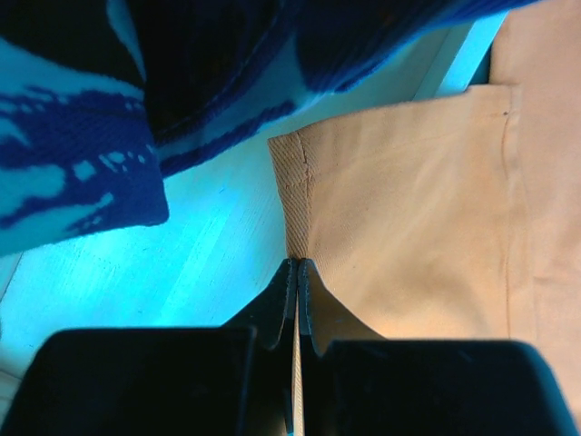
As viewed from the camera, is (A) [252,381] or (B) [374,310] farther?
(B) [374,310]

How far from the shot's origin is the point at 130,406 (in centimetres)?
3.0

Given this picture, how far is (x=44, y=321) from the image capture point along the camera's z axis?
27.4 centimetres

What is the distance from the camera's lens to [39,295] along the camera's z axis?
27.1cm

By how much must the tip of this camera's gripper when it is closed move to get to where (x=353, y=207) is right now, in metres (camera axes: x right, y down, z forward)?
(0.038, -0.027, 0.088)

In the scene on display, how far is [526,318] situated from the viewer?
27.9 centimetres

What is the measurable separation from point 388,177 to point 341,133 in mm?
49

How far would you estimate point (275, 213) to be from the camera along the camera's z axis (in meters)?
0.268

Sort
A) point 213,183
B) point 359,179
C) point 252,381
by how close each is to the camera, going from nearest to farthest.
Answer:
point 252,381
point 359,179
point 213,183

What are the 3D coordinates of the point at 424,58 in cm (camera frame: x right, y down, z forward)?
(9.0, -11.1, 24.4)

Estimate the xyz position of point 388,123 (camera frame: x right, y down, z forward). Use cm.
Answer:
(6.1, -6.2, 22.8)

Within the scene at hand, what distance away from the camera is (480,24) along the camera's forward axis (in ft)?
0.689

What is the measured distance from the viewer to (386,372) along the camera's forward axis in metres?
0.031

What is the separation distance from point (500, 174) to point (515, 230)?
0.148 feet

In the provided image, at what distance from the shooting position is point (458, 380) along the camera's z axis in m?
0.031

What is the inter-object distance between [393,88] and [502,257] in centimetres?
15.5

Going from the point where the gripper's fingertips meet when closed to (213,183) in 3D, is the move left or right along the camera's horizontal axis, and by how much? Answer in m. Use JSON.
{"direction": "left", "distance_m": 0.061}

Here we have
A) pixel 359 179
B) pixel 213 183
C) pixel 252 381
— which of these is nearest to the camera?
pixel 252 381

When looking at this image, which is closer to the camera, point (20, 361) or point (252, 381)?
point (252, 381)

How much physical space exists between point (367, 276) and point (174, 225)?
14.8 centimetres

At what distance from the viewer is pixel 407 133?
236 mm

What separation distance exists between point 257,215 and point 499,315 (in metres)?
0.207

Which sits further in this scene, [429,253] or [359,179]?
[429,253]

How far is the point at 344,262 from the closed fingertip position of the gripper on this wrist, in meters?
0.104

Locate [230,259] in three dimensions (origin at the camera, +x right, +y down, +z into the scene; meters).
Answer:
(-0.050, 0.031, 0.271)

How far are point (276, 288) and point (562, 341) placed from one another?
11.45 inches

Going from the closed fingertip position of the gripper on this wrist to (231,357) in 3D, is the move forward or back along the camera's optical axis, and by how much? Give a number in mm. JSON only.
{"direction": "back", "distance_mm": 116}
